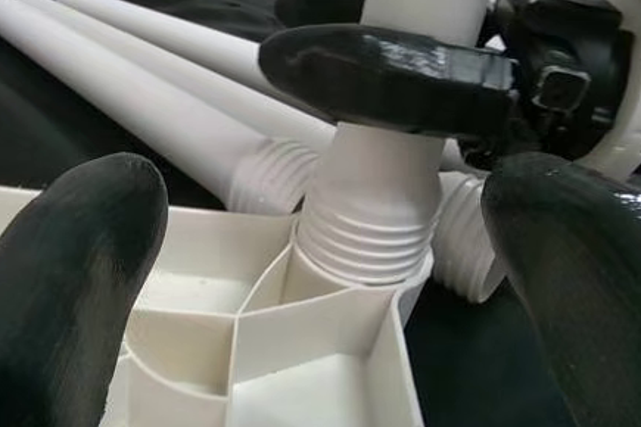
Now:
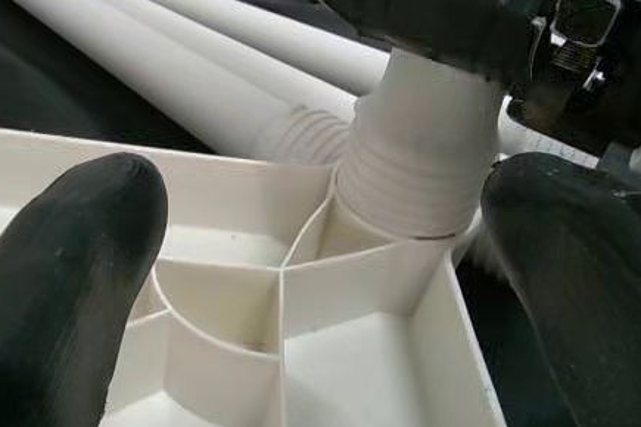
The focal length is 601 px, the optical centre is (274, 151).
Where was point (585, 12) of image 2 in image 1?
moved
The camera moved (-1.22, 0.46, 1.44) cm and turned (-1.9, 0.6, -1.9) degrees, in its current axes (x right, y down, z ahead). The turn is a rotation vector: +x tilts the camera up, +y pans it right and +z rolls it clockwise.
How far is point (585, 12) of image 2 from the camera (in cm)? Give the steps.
Same point in image 1: it moved, so can't triangulate
Estimated depth ~ 13.4 cm
